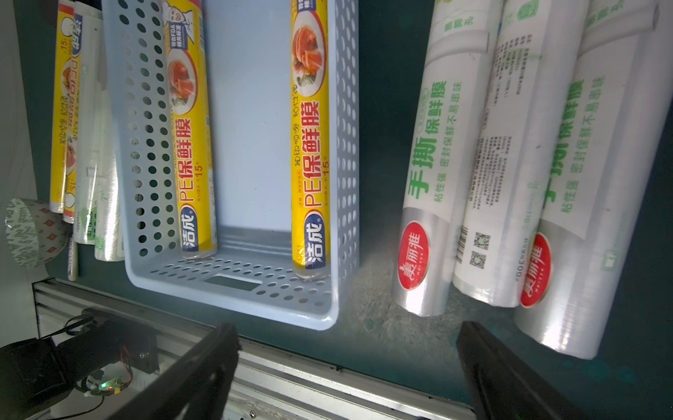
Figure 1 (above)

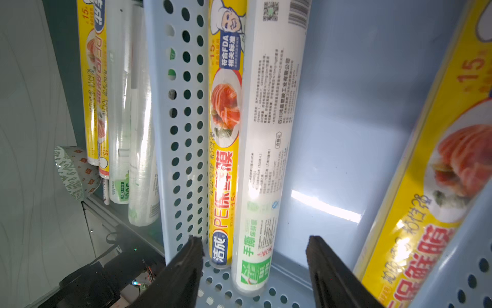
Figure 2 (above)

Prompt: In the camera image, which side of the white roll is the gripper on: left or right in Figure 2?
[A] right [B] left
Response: A

